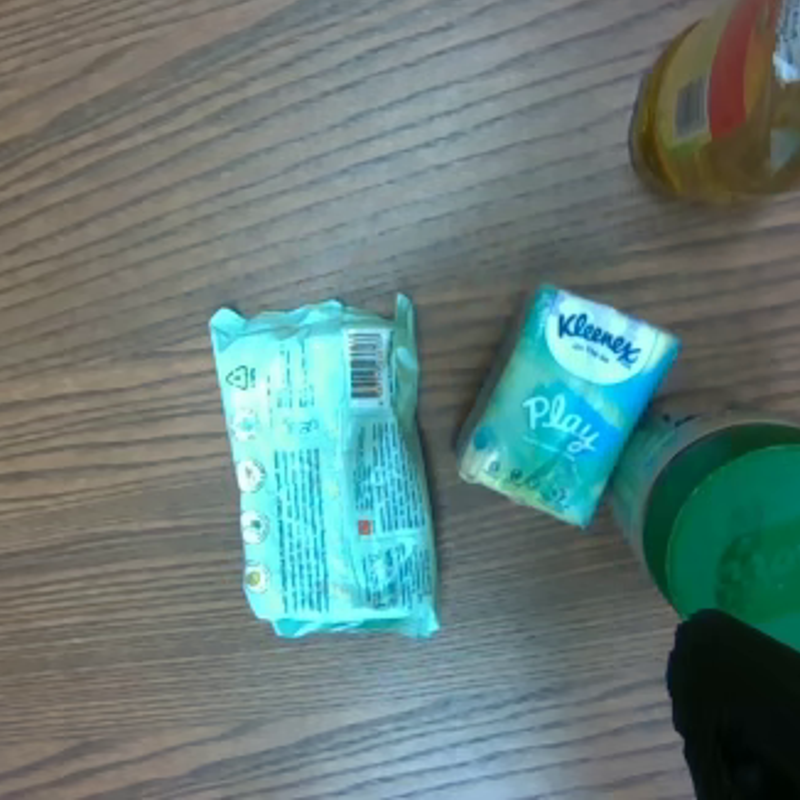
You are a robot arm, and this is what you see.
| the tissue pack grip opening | 5 centimeters. |
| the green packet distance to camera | 29 centimeters. |
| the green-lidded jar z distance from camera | 21 centimeters. |
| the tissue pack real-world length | 7 centimeters. |
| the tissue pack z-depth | 27 centimeters. |
